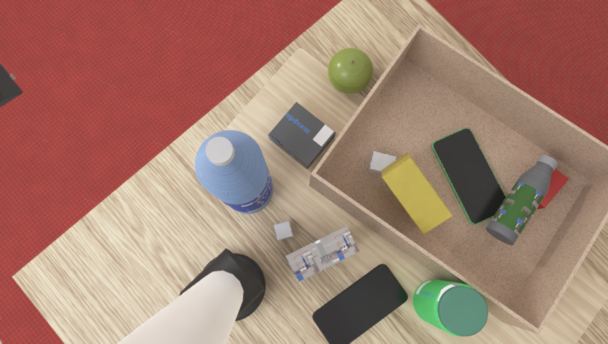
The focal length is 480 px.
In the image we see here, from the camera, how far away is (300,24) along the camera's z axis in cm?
158.7

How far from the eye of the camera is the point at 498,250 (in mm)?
816

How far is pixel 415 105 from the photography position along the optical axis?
0.860 m

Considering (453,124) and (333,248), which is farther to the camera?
(453,124)

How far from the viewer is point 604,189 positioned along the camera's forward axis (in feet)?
2.512

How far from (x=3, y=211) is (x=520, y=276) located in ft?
4.773

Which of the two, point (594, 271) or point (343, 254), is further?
point (594, 271)

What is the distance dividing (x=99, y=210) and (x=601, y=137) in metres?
1.497

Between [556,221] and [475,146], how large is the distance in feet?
0.624

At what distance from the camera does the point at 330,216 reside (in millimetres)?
827

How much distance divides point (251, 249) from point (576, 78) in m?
1.311

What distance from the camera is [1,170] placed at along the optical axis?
1.491m

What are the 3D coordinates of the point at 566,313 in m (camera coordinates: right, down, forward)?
(0.442, 0.238, 0.802)

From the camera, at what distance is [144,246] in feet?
2.676

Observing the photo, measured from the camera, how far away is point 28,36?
1.571m

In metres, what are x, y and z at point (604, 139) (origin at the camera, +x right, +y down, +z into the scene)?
(0.965, -0.105, 1.529)

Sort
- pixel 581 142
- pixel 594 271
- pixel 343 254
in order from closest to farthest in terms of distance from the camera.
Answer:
1. pixel 343 254
2. pixel 581 142
3. pixel 594 271
